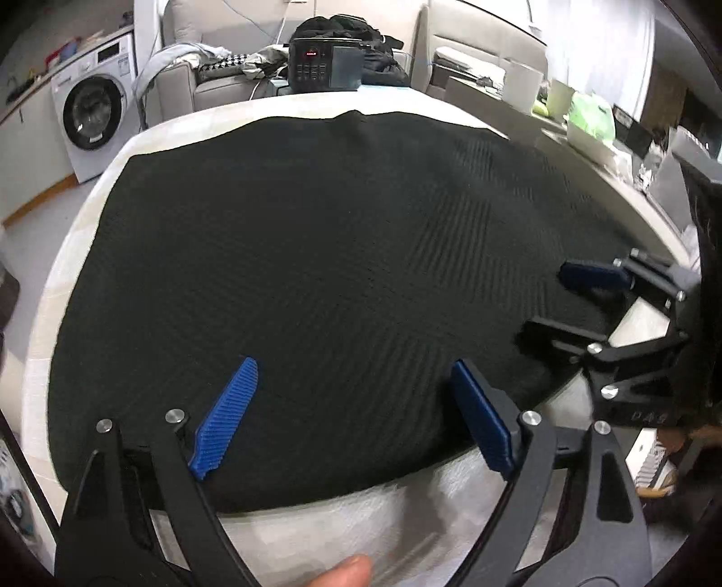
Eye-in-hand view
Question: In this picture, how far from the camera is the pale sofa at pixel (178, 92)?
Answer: 1031 mm

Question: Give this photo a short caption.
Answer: Grippers over a black cloth on a table

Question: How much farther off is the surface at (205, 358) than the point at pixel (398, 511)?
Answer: 29 mm

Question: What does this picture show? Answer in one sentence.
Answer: A gripper with blue-padded fingers is held over a black ribbed cloth spread on a pale-covered table, with a second similar gripper at the right and a washing machine and pale seating in the background.

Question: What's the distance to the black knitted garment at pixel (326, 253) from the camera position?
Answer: 181 mm

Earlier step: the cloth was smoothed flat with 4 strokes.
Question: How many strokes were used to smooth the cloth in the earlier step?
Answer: 4 strokes

